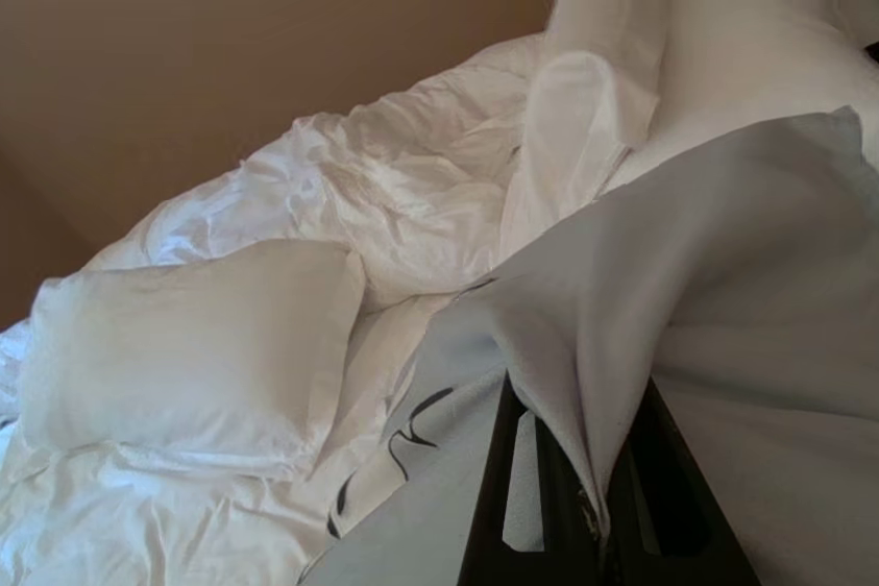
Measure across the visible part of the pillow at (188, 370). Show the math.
Physical span ~ 32.5 cm
Opposite edges: (179, 453), (200, 263)
Span in pixels = sqrt((200 - 179)**2 + (453 - 263)**2) = 191 px
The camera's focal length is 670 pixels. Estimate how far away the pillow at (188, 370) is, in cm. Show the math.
Distance = focal length * physical span / span in pixels = 670 * 32.5 / 191 = 114.0 cm
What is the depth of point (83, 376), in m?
1.15
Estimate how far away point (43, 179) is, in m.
2.55
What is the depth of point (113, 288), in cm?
120.0
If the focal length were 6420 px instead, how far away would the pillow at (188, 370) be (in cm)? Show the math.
Distance = focal length * physical span / span in pixels = 6420 * 32.5 / 191 = 1092.4 cm
